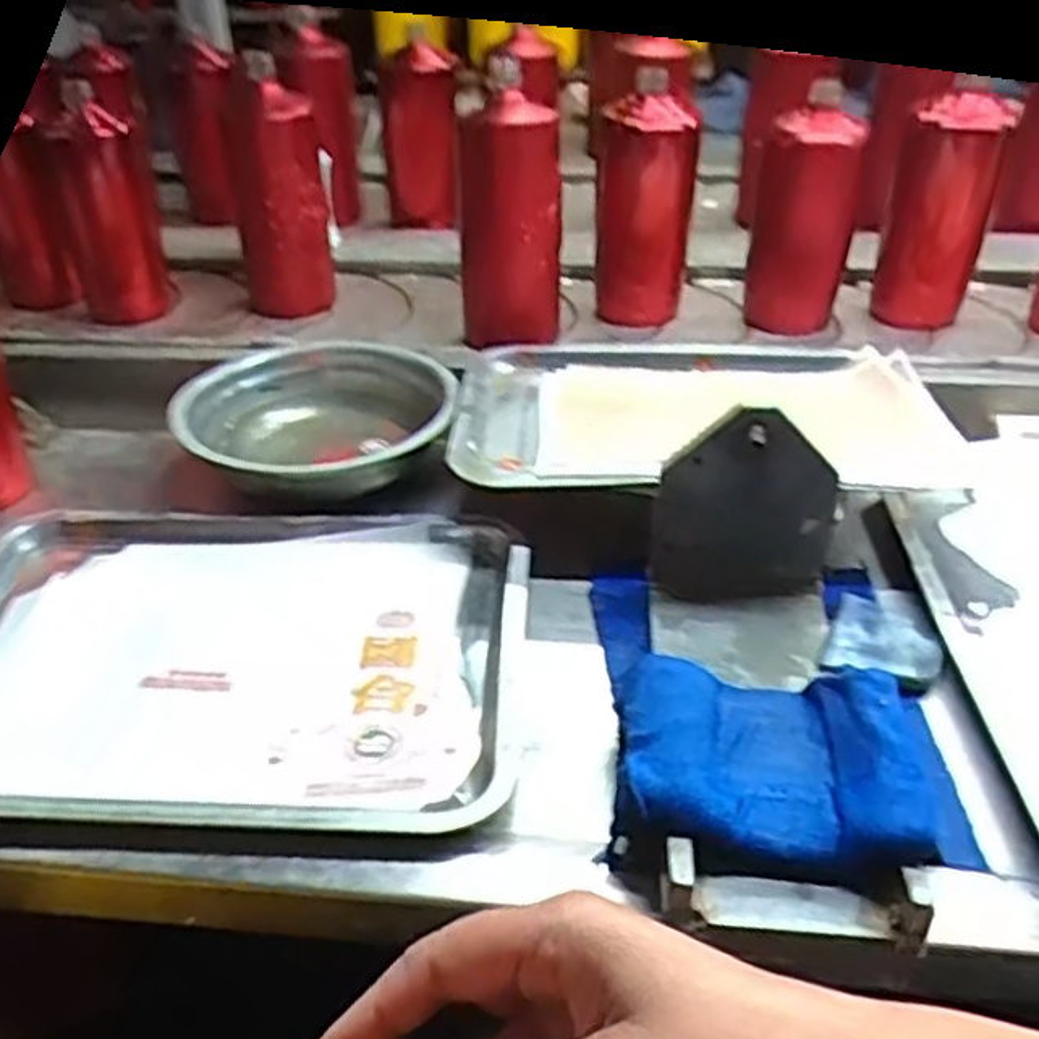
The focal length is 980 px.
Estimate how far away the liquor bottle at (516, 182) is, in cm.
80.6
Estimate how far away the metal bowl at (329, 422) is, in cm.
72.2
